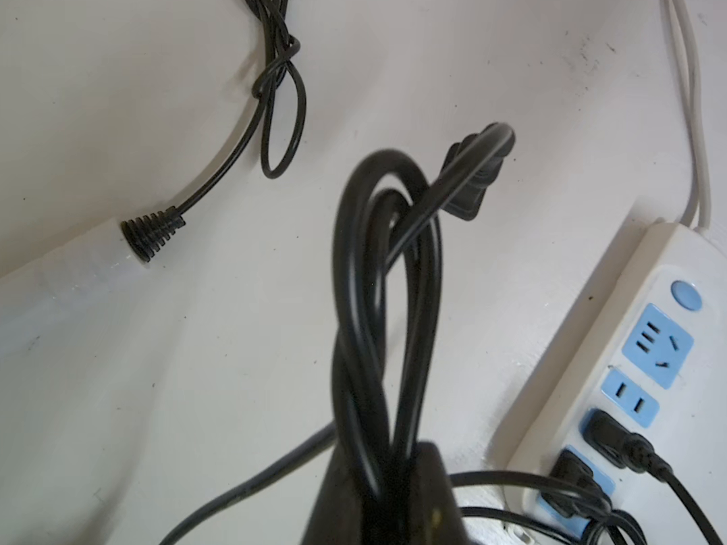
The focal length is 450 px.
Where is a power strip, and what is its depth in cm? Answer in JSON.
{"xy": [656, 325], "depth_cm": 26.1}
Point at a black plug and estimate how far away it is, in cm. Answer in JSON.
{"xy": [607, 435], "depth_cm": 23.7}
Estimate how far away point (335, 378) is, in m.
0.087
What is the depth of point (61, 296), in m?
0.231
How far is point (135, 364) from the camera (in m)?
0.256
